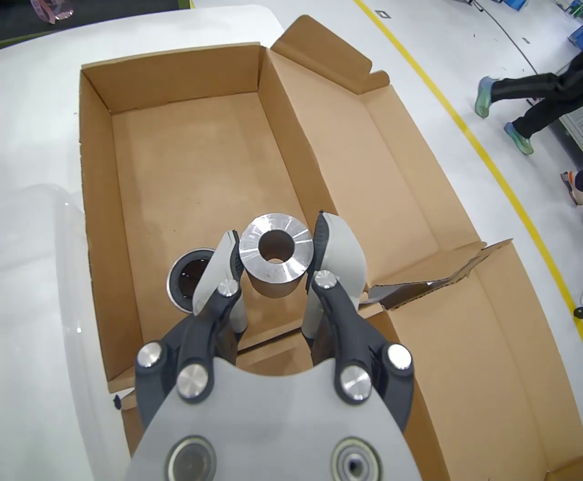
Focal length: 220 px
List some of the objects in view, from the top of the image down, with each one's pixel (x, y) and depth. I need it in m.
- brown cardboard box: [180, 150]; 0.273 m
- black metal ring: [181, 298]; 0.158 m

